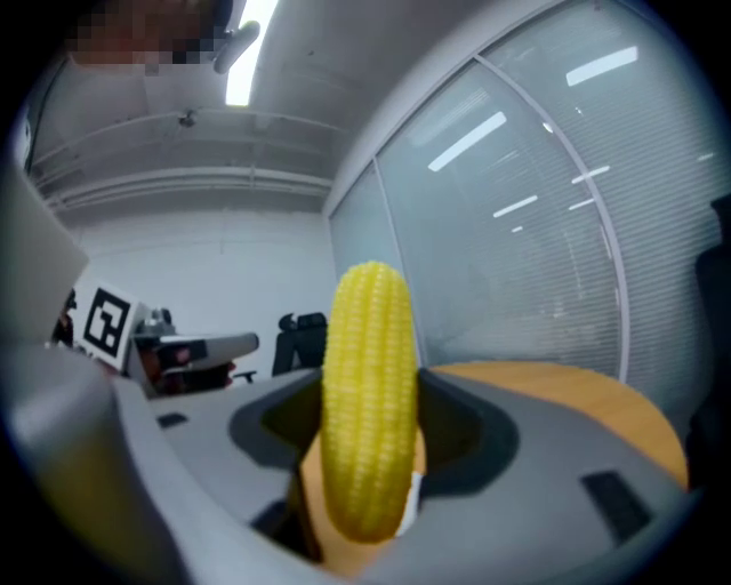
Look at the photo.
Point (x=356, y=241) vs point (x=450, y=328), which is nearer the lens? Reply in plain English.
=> Of point (x=450, y=328) and point (x=356, y=241), the one nearer the lens is point (x=450, y=328).
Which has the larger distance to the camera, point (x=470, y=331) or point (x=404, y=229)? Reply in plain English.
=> Of point (x=470, y=331) and point (x=404, y=229), the camera is farther from point (x=404, y=229).
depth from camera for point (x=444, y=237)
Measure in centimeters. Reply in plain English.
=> The range from the camera to point (x=444, y=237) is 88.0 centimetres.
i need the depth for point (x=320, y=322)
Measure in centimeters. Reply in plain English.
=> The camera is separated from point (x=320, y=322) by 194.6 centimetres.
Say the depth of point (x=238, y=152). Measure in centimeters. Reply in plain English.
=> From where the picture was taken, point (x=238, y=152) is about 162.0 centimetres away.
